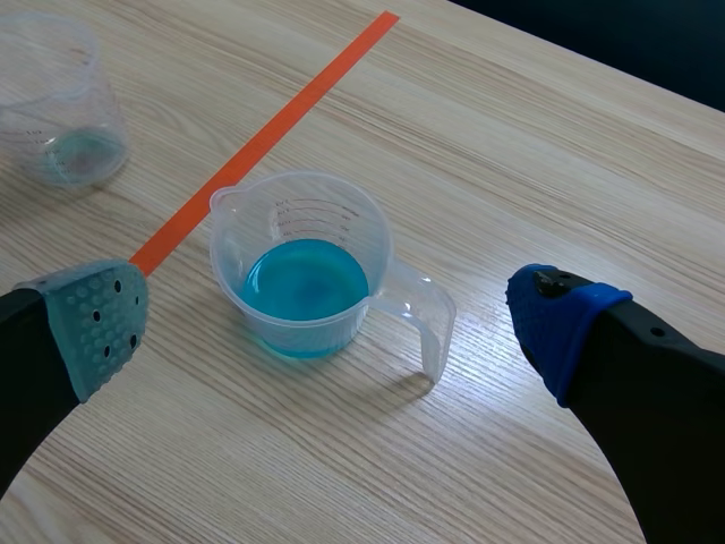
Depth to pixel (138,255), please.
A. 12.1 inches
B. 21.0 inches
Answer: A
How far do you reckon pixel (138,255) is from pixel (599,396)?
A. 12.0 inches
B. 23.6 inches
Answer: A
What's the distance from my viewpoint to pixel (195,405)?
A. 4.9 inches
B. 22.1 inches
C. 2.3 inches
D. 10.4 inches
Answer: D
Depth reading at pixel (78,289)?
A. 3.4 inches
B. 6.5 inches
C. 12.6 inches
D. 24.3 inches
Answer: A
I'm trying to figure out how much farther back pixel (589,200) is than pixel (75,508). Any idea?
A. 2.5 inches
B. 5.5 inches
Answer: B
